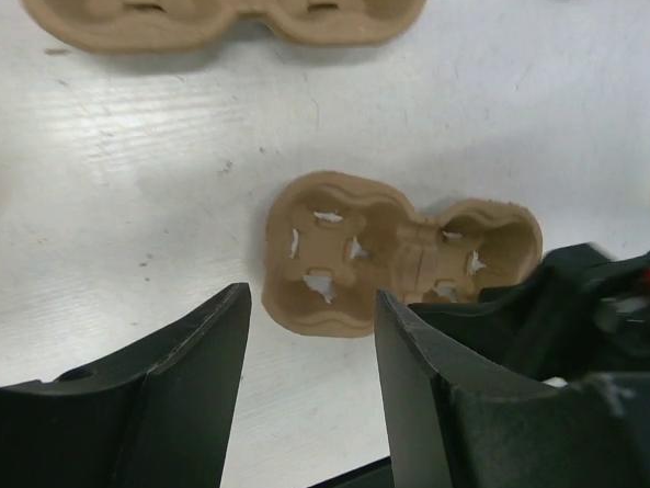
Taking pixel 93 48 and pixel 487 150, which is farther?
pixel 487 150

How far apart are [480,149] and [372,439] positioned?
0.838 feet

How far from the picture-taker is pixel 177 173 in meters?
0.275

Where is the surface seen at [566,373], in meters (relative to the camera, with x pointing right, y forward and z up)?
(0.081, 0.144, -0.044)

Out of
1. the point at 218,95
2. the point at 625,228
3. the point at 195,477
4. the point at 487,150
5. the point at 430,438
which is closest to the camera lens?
the point at 430,438

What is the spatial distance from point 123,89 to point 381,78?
0.170m

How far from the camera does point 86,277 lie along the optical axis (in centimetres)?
26.9

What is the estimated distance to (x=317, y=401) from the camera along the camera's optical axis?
1.114ft

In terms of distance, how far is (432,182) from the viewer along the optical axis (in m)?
0.334

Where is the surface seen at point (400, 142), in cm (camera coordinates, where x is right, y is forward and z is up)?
(5.6, 31.9, 7.5)

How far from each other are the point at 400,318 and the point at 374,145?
223 millimetres

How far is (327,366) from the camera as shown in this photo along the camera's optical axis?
33.6 cm

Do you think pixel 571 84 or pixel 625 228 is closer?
pixel 571 84

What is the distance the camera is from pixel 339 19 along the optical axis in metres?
0.239

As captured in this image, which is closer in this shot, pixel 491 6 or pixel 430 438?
pixel 430 438

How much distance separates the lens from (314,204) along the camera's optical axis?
29.4 cm

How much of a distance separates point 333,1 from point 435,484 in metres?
0.279

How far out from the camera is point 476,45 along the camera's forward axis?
1.063 ft

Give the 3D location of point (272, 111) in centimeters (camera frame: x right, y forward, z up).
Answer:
(-3.5, 28.6, 8.8)

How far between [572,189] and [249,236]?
28.7cm

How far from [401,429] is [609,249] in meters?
0.406

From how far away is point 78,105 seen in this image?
0.250 metres

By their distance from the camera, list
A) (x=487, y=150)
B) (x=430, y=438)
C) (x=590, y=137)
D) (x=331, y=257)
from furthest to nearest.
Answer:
(x=590, y=137), (x=487, y=150), (x=331, y=257), (x=430, y=438)
